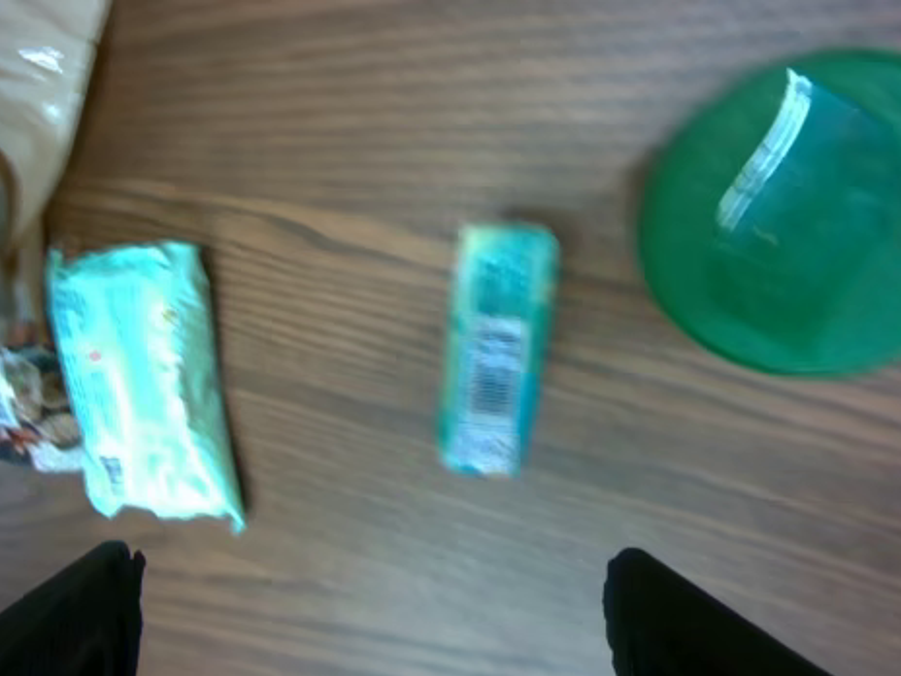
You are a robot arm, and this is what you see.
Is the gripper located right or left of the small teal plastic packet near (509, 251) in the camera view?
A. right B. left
B
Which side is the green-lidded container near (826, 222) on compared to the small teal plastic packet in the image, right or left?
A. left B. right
B
